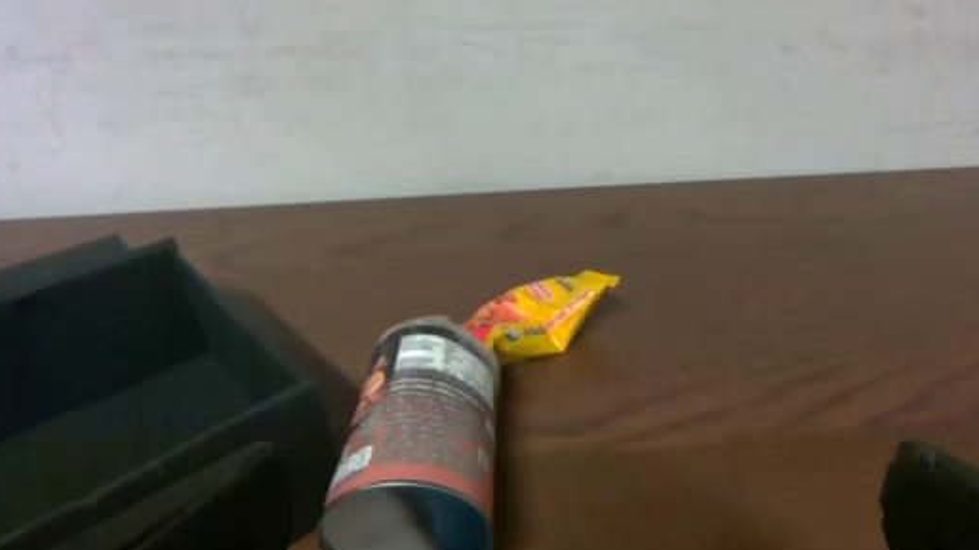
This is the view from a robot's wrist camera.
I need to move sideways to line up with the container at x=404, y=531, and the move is 6.6 cm to the left.
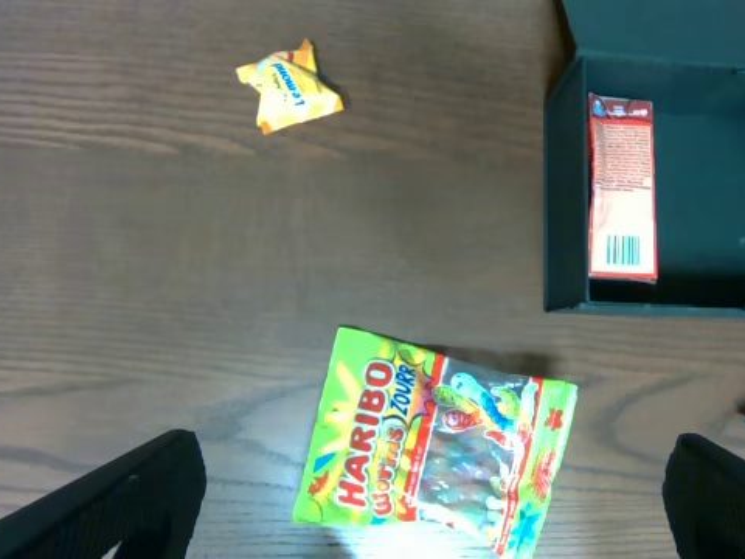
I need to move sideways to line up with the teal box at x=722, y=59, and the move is 21.6 cm to the right.
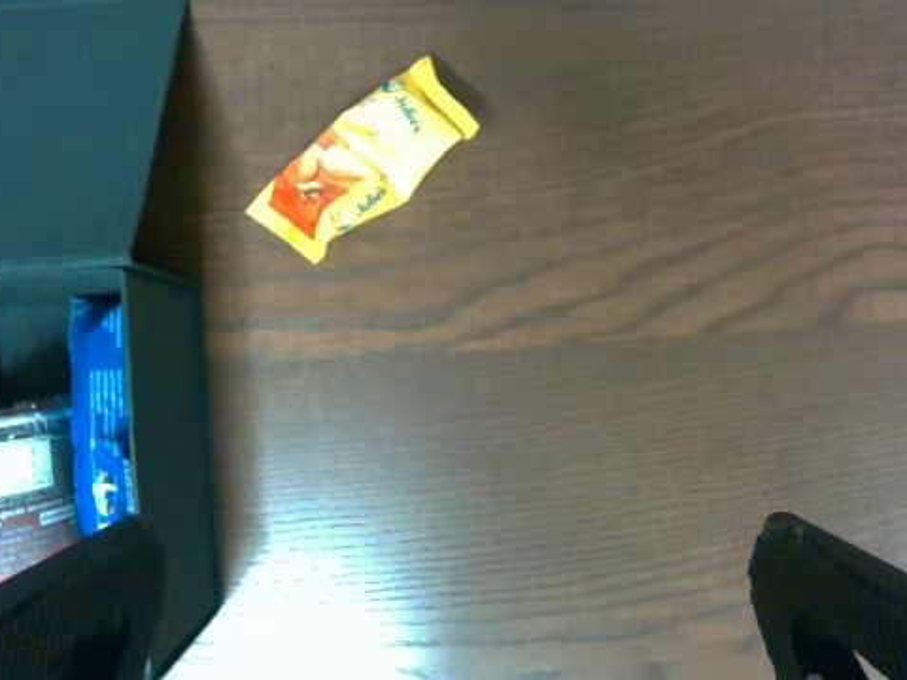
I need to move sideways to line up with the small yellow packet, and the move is 5.2 cm to the left.
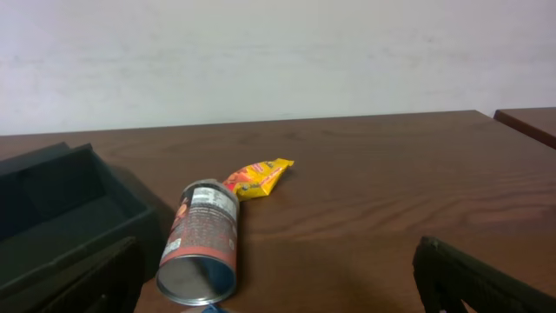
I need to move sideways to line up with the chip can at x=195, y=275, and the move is 6.6 cm to the left.
